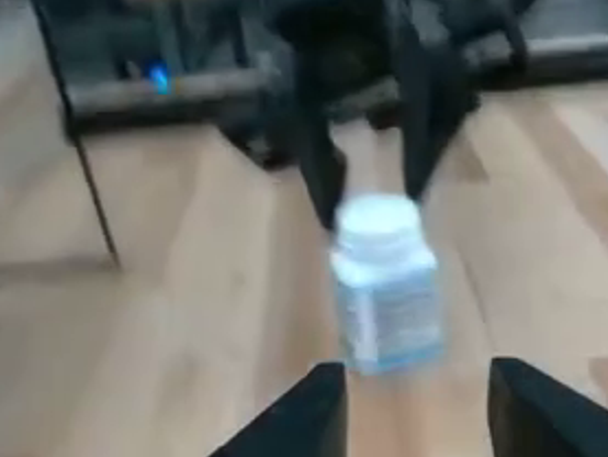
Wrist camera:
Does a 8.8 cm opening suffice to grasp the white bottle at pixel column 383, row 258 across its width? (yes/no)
Yes.
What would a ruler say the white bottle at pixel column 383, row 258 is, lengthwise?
9.2 cm.
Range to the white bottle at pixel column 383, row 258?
33.6 cm.
